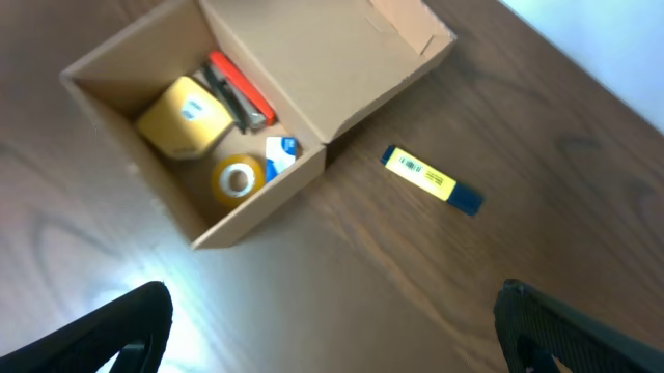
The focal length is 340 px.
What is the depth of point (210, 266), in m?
0.35
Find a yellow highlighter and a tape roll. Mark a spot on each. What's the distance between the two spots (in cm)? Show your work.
Yellow highlighter: at (402, 164), depth ≈ 36.3 cm
Tape roll: at (241, 165), depth ≈ 35.4 cm
Difference across the image ≈ 17.1 cm
Depth difference = 36.3 - 35.4 = 0.9 cm
Total distance = sqrt(difference across the image^2 + depth difference^2) = sqrt(17.1^2 + 0.9^2) = 17.1 cm
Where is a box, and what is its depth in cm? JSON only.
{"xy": [330, 55], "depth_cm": 29.9}
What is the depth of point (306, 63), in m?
0.29
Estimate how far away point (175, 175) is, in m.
0.37
